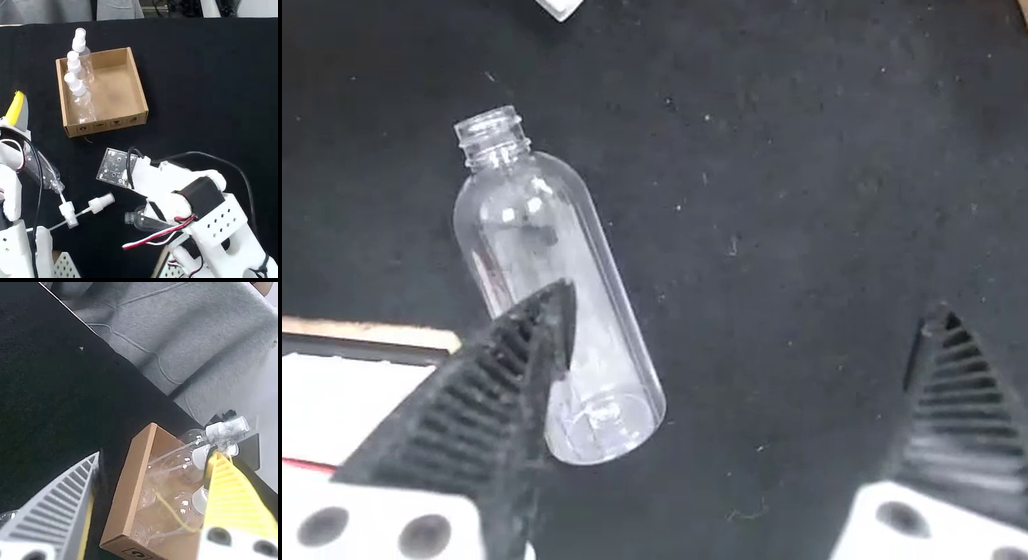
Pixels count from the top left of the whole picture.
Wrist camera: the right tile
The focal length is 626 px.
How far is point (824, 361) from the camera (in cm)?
23.8
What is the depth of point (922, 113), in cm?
22.2
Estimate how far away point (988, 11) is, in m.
0.218
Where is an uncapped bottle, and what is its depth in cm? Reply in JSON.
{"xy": [533, 219], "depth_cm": 18.0}
